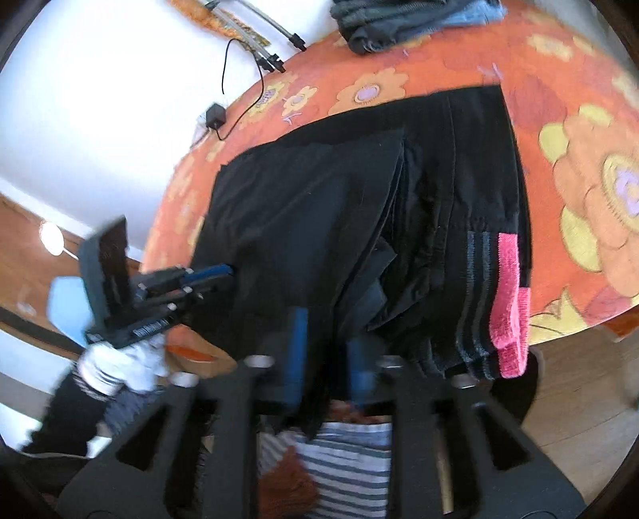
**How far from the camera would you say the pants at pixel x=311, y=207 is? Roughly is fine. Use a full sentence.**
The picture puts the pants at pixel x=311, y=207 at a depth of 6 inches.

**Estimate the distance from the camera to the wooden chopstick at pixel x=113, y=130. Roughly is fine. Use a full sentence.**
I don't see the wooden chopstick anywhere in the frame.

